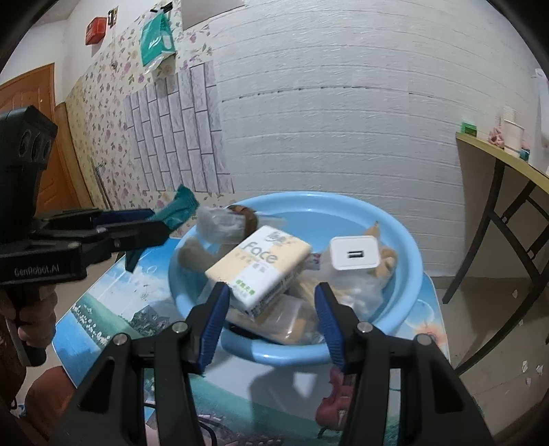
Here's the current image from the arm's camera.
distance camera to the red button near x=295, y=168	Can't see any red button
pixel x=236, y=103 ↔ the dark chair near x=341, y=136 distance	No dark chair visible
packet position in the image	x=178, y=209
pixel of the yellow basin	Yellow basin not visible
